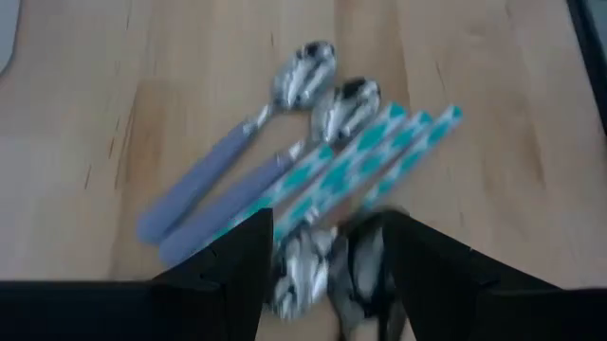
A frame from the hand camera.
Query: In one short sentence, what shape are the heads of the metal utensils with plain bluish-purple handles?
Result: They are rounded ovals.
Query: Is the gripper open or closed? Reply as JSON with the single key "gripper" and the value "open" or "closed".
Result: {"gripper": "open"}
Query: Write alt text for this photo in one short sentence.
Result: A blurry view past black gripper fingers of shiny spoons and patterned handles on a wooden surface.
Query: How big is the depth gap between the teal-patterned spoons @ <379, 156> and the shiny bowl @ <299, 275>? Answer in a sentence.
Result: How much farther the teal-patterned spoons @ <379, 156> is than the shiny bowl @ <299, 275> from the camera: 0.029 m.
